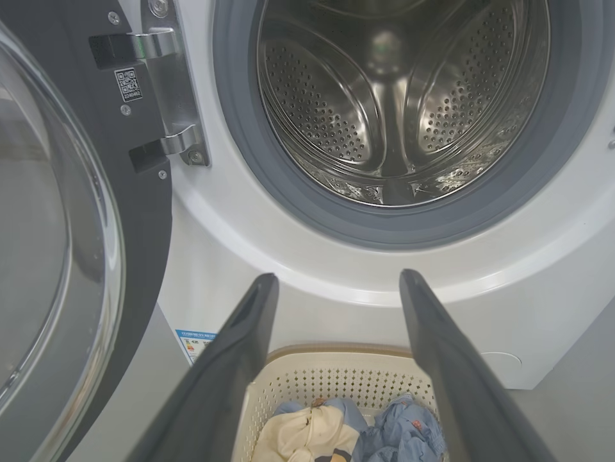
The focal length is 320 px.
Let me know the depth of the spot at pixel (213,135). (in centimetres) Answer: 29.4 cm
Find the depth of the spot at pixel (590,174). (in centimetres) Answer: 26.2 cm
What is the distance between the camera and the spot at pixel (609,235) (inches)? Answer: 11.0 in
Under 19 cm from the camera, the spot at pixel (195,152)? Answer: nope
